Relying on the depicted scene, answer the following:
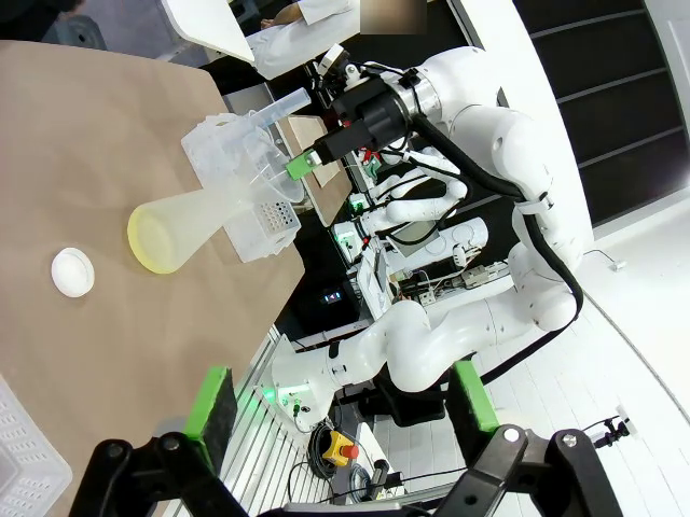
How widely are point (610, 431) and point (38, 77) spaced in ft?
3.338

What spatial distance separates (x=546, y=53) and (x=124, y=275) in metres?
5.282

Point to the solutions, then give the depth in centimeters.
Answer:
[151, 241], 50.1 centimeters

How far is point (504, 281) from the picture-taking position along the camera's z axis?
4.701 metres

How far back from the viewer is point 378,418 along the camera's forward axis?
3527mm

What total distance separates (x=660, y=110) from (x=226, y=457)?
246.12 inches

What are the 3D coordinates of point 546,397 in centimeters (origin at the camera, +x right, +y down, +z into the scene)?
(169.1, 110.4, 281.3)

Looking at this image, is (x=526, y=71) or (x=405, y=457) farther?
(x=526, y=71)

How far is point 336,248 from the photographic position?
77.91 inches

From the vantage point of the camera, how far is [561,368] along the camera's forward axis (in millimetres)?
3017

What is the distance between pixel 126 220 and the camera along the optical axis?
468mm

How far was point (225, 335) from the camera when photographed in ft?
1.953

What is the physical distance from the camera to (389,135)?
0.476 meters

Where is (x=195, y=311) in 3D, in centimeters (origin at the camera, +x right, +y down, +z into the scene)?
(-21.8, 6.8, 54.6)

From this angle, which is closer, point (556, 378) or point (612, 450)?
point (612, 450)

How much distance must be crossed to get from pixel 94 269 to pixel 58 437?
19.8 cm

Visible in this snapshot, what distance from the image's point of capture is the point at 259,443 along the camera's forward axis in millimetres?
769
